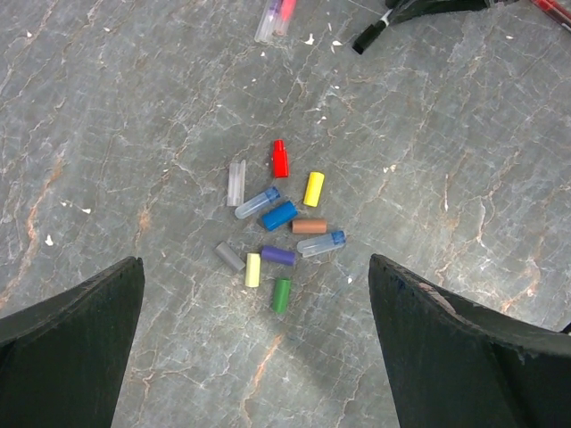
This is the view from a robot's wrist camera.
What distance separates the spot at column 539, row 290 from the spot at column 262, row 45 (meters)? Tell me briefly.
Looks like 0.338 m.

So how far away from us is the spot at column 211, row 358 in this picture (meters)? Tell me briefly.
The camera is 0.354 m from the spot at column 211, row 358.

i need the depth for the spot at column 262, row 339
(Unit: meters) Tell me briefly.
It's roughly 0.355 m from the lens.

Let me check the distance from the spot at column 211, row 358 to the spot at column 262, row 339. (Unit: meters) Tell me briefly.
That's roughly 0.051 m.

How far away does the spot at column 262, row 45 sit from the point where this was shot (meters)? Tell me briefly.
0.365 m from the camera.

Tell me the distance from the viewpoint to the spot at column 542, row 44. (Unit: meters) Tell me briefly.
0.369 m, roughly.

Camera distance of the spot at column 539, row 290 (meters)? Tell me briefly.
Depth: 0.360 m.

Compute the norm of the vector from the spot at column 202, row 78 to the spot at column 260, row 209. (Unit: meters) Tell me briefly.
Around 0.138 m.

